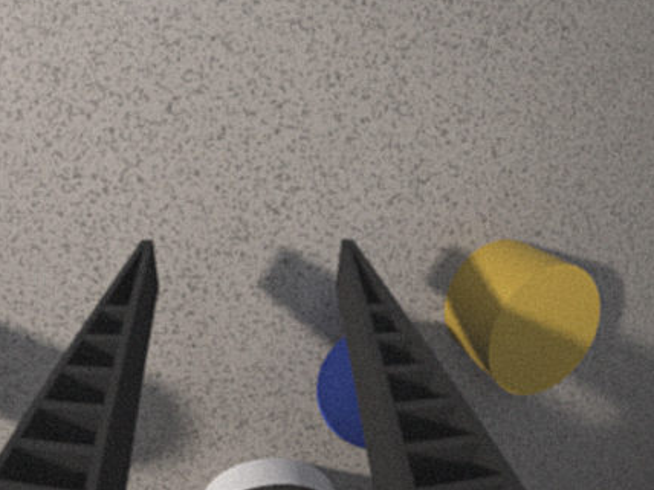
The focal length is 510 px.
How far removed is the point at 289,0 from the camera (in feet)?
0.45

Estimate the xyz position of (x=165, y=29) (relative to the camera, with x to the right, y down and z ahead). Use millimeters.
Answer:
(-46, -62, 132)

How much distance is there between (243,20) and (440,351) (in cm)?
13.1

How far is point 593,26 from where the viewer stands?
16.3cm

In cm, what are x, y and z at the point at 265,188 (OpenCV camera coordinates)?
(-1.9, -1.7, 15.1)

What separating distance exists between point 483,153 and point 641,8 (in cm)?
10.1

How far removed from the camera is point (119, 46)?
130 millimetres

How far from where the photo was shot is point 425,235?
16.7cm

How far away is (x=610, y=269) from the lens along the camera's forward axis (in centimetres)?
19.3

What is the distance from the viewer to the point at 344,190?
157 millimetres

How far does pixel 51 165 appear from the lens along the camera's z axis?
134 millimetres

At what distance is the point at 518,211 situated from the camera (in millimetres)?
174
